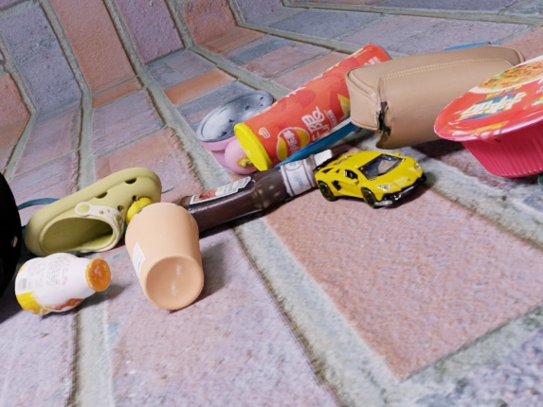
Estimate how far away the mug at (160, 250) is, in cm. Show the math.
Edge pixels: (165, 202), (165, 310)
True span across the view ~ 10.9 cm
Span in the image = 310 - 202 = 108 px
Focal length ~ 870 px
Depth = focal length * true span / span in the image = 870 * 10.9 / 108 = 87.8 cm
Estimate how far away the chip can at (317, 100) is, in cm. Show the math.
Edge pixels: (226, 157), (390, 57)
True span across the view ~ 24.4 cm
Span in the image = sqrt((390 - 226)**2 + (157 - 57)**2) = 192 px
Depth = focal length * true span / span in the image = 870 * 24.4 / 192 = 110.6 cm
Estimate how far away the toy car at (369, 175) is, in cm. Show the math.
Edge pixels: (314, 171), (421, 183)
True span across the view ~ 11.6 cm
Span in the image = sqrt((421 - 314)**2 + (183 - 171)**2) = 108 px
Depth = focal length * true span / span in the image = 870 * 11.6 / 108 = 93.4 cm
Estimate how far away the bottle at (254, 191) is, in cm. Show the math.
Edge pixels: (179, 204), (333, 152)
True span across the view ~ 19.2 cm
Span in the image = sqrt((333 - 179)**2 + (204 - 152)**2) = 163 px
Depth = focal length * true span / span in the image = 870 * 19.2 / 163 = 102.5 cm
